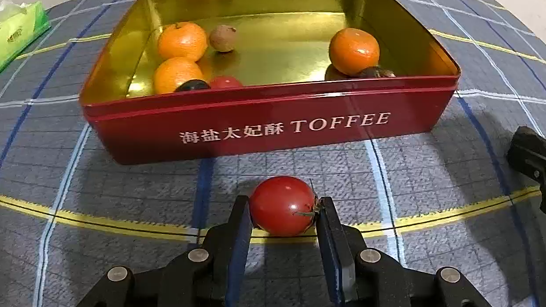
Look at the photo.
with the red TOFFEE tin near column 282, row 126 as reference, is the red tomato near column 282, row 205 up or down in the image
down
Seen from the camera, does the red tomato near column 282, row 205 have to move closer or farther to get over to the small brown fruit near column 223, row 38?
farther
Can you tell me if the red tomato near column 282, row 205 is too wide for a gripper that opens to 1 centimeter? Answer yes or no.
yes
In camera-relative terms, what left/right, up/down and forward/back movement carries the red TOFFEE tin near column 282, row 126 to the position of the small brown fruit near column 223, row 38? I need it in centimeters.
left: 4.9 centimeters, up: 7.5 centimeters and forward: 6.4 centimeters
